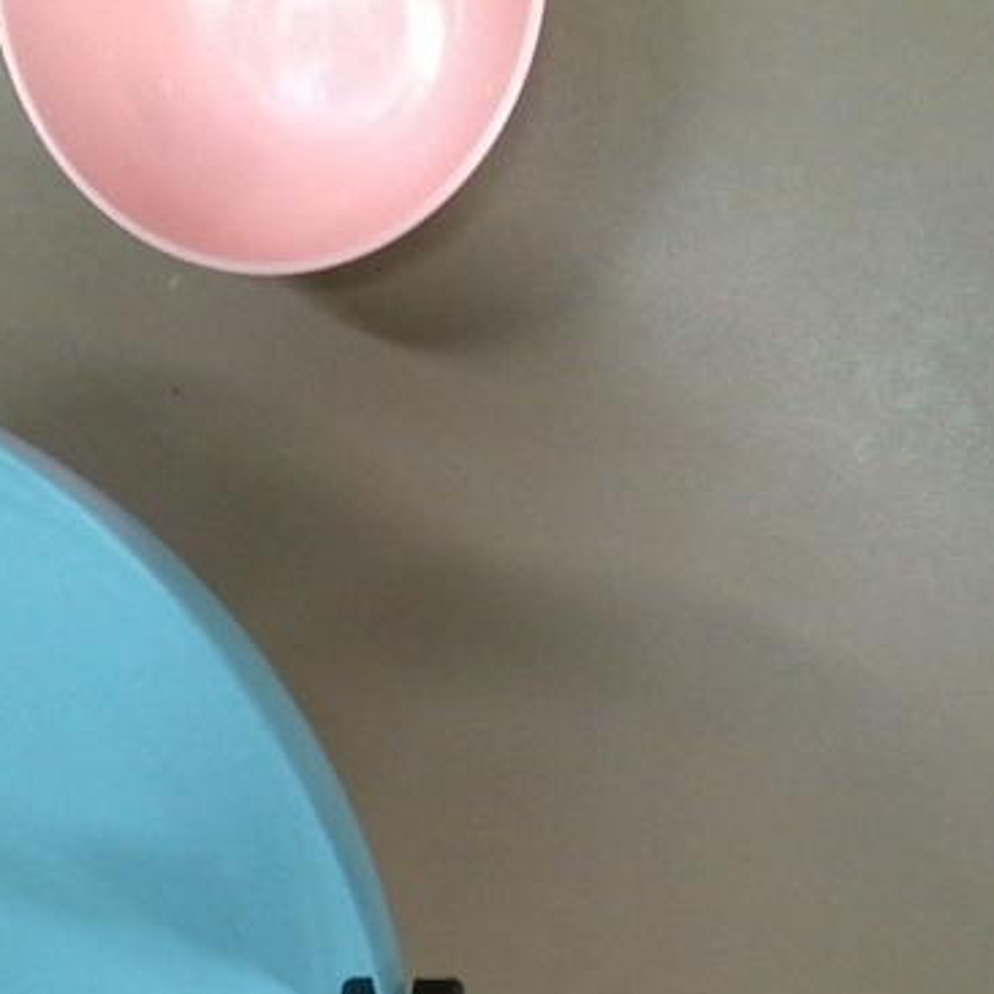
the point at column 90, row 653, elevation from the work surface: 162 mm
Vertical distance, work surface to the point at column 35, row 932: 152 mm
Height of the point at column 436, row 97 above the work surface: 17 mm
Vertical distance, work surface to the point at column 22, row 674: 157 mm
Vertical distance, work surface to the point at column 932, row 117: 0 mm
